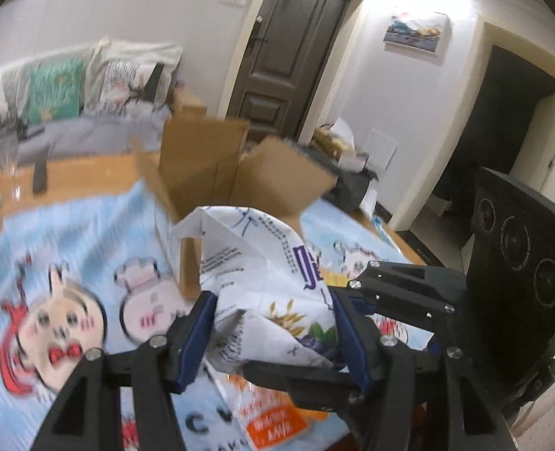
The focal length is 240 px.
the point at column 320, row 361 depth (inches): 3.9
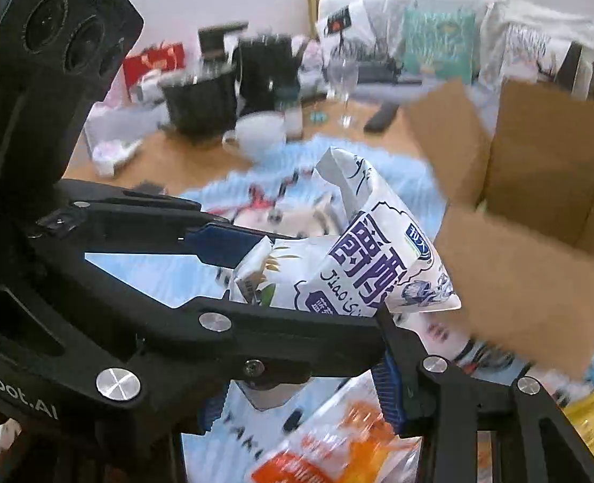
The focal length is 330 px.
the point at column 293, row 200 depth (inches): 16.5
